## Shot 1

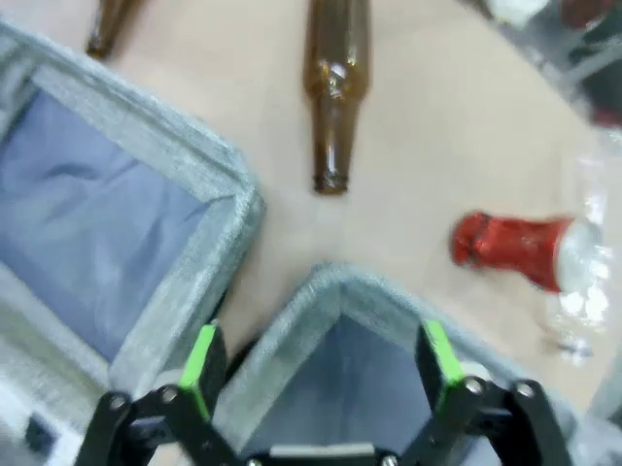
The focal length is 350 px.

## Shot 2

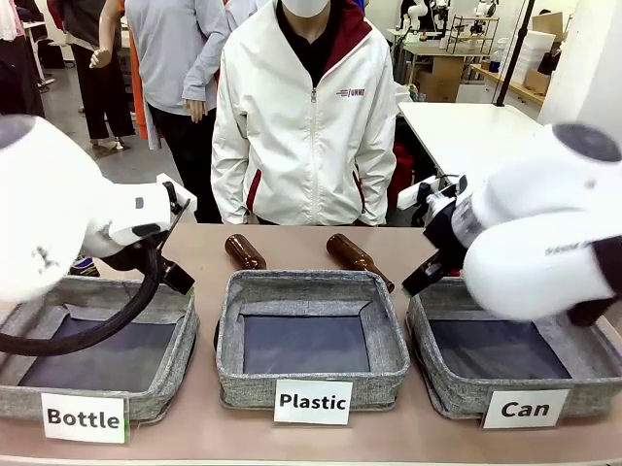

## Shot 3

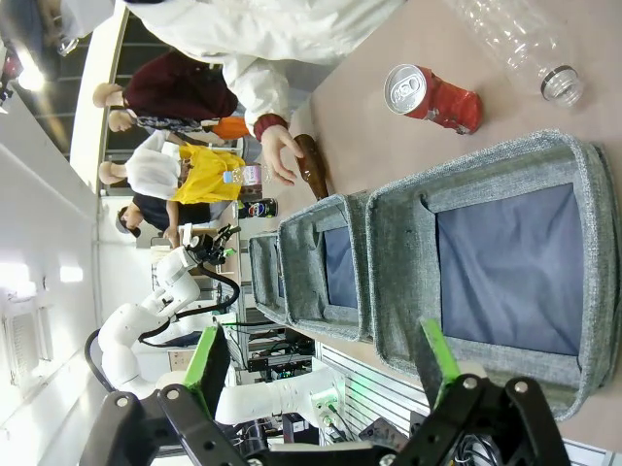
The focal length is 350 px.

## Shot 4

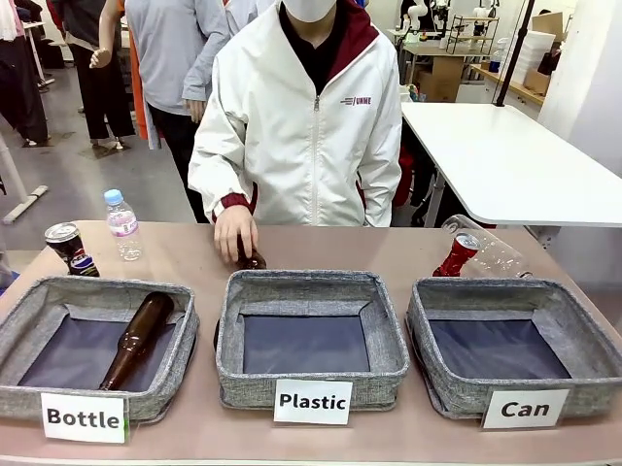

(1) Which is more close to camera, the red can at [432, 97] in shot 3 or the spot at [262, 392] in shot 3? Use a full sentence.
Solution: In the comparison between the red can at [432, 97] in shot 3 and the spot at [262, 392] in shot 3, the closer to the camera is the red can at [432, 97] in shot 3.
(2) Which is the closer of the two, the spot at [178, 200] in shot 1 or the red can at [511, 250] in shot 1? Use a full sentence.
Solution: In the depth comparison of the spot at [178, 200] in shot 1 and the red can at [511, 250] in shot 1, the closer one is the red can at [511, 250] in shot 1.
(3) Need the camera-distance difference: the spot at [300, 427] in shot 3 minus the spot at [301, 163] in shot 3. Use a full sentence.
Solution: The depth of the spot at [300, 427] in shot 3 minus the depth of the spot at [301, 163] in shot 3 comes out to 1.404 m.
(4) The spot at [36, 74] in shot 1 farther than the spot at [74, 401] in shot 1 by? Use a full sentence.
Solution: Taking the spot at [74, 401] in shot 1 as the reference, the spot at [36, 74] in shot 1 is farther away by 0.046 m.
